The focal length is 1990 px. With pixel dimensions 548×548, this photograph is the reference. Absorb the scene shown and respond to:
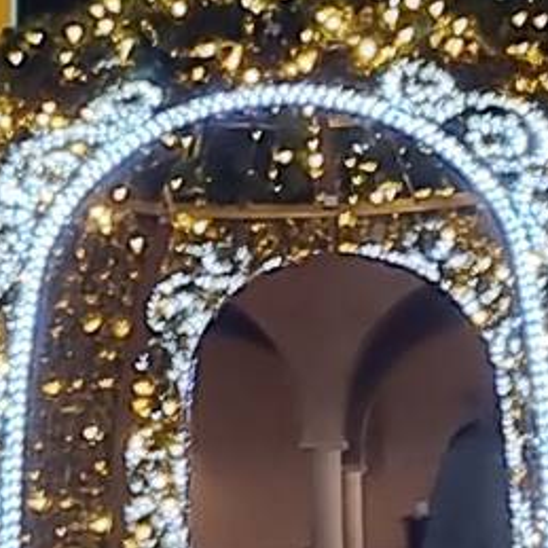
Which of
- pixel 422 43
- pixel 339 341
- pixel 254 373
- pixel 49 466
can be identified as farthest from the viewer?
pixel 254 373

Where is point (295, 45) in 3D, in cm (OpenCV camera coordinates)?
(5, -54, 470)

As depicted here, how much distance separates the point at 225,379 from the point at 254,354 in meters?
0.40

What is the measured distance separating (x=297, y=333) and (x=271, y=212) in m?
8.87

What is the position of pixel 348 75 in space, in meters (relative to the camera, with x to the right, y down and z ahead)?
(0.17, -0.47, 4.66)

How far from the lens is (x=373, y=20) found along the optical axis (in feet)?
15.4

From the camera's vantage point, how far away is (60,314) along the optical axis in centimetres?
605

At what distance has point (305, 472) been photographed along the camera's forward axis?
60.8 ft

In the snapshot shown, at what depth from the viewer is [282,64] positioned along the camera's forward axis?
15.4 feet

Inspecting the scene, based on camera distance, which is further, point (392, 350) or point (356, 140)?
point (392, 350)

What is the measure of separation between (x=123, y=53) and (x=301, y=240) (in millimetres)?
1980

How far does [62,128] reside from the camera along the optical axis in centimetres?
474

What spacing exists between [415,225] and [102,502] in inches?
53.4

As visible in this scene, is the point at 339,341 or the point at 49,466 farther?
the point at 339,341

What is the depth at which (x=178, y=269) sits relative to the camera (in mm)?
6611

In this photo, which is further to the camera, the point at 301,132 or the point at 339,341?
the point at 339,341

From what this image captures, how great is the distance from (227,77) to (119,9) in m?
0.34

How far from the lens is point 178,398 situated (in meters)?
6.65

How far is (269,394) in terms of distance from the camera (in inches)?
742

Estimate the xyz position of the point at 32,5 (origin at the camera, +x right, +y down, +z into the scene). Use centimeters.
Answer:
(-229, -255, 1892)

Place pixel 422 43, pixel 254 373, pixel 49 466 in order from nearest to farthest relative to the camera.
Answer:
1. pixel 422 43
2. pixel 49 466
3. pixel 254 373

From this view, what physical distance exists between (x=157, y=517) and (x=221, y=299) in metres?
0.76

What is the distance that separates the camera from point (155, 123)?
455 centimetres
